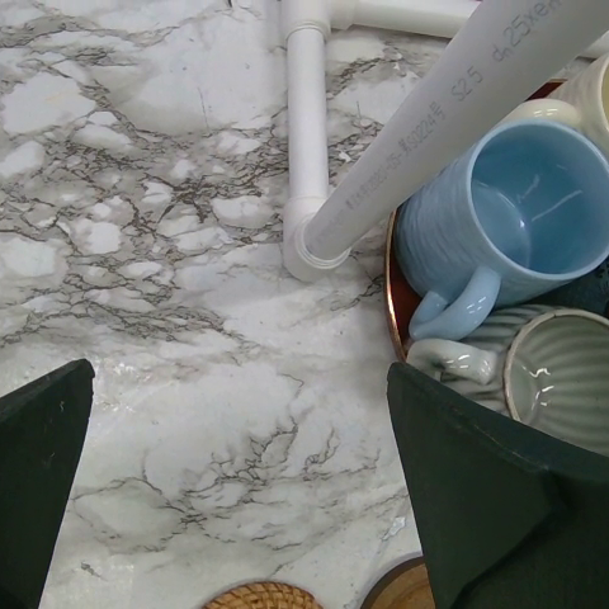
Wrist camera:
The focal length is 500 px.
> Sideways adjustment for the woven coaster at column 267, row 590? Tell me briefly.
10 mm right or so.
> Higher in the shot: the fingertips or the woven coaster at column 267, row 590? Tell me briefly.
In the shot, the fingertips appear higher than the woven coaster at column 267, row 590.
